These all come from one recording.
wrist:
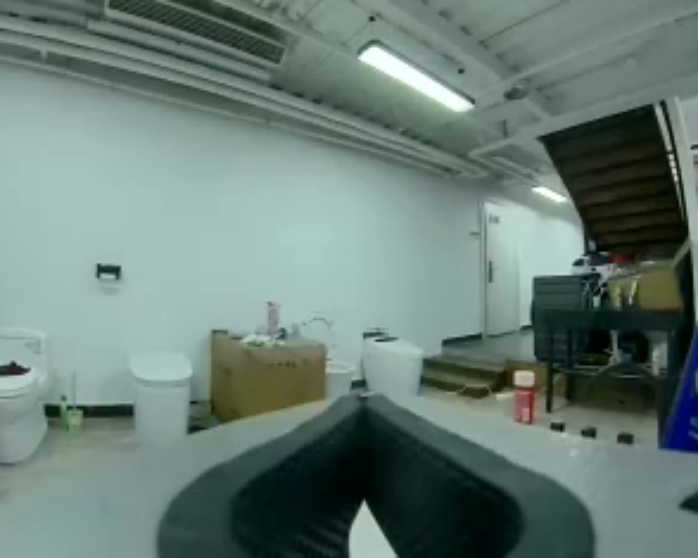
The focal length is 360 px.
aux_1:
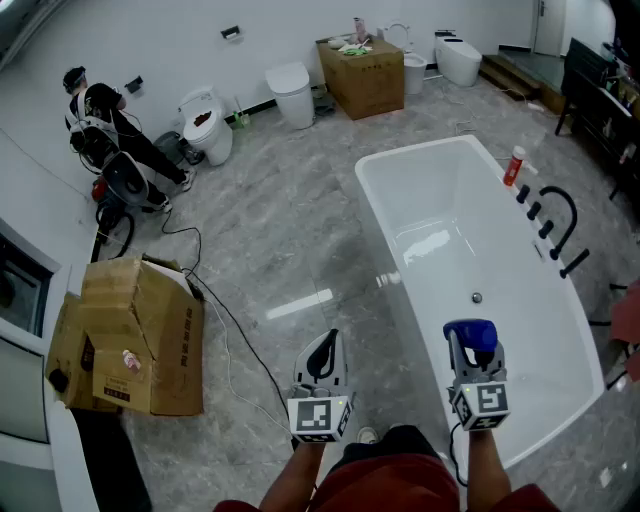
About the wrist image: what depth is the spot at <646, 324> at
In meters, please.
2.13

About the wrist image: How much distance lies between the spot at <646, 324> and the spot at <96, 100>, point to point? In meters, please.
4.43

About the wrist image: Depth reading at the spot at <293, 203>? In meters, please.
3.22

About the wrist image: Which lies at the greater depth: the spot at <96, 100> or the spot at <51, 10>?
spot at <96, 100>

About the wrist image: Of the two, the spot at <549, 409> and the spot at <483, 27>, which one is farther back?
spot at <549, 409>

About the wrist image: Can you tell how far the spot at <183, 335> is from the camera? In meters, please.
2.68

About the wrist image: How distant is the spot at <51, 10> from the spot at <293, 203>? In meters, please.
2.50

